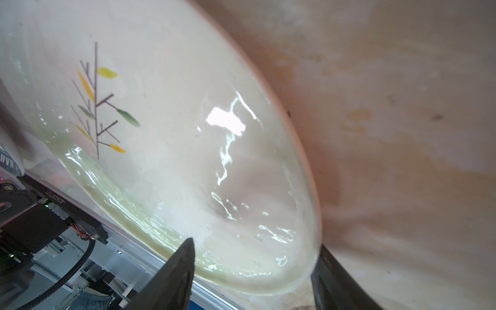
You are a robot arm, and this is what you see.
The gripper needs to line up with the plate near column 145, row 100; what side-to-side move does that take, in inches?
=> 1.7 inches to the left, roughly.
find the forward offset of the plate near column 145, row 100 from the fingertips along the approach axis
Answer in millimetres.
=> I'd say 9 millimetres.
